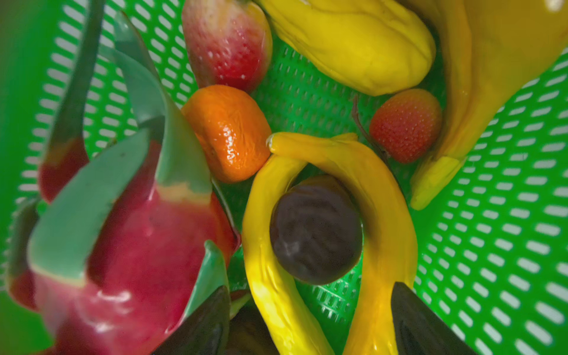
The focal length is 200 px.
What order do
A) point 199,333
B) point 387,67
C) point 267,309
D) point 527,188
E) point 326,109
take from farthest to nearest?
point 326,109
point 267,309
point 387,67
point 527,188
point 199,333

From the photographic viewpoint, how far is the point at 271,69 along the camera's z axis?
0.532ft

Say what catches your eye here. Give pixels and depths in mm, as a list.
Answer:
- orange [227,132]: 121 mm
- pink dragon fruit [138,246]: 88 mm
- dark brown round fruit [316,230]: 105 mm

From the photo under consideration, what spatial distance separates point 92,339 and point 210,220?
0.207 ft

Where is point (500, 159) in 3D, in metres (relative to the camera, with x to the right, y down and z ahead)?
(0.104, -0.012, 0.102)

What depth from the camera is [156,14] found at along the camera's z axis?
0.126m

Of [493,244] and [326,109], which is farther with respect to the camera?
[326,109]

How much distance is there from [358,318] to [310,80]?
0.527ft

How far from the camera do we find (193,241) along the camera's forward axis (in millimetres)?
103

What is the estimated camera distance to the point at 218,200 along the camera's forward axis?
12.7cm

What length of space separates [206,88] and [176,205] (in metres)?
0.070

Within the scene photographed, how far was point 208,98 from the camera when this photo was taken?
11.9 centimetres

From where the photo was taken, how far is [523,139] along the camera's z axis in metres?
0.095

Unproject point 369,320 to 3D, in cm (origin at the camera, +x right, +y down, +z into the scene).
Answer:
(4.1, 7.5, 11.6)

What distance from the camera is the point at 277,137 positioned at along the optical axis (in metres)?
0.122

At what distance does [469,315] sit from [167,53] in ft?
0.761

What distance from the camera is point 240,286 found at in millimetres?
169

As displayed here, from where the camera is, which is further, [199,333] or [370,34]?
[370,34]
